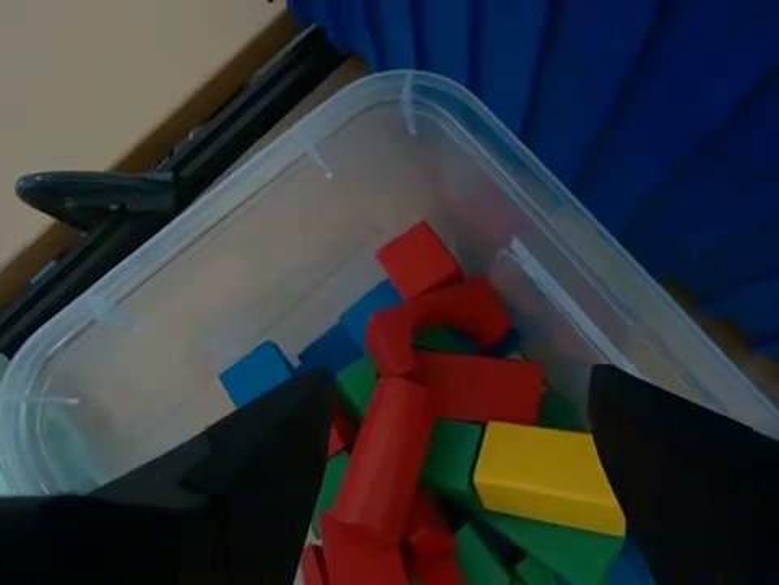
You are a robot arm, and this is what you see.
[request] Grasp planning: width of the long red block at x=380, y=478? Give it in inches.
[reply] 1.1 inches wide.
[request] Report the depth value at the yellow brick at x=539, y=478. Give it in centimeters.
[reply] Roughly 21.1 centimeters.
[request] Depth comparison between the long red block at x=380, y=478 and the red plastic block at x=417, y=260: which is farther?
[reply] The red plastic block is further.
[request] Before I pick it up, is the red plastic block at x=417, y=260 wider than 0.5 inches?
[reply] yes
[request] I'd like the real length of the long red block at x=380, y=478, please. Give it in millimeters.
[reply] Roughly 58 millimeters at its longest.
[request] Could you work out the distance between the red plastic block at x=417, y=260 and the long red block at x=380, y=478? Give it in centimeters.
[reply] 9.7 centimeters or so.
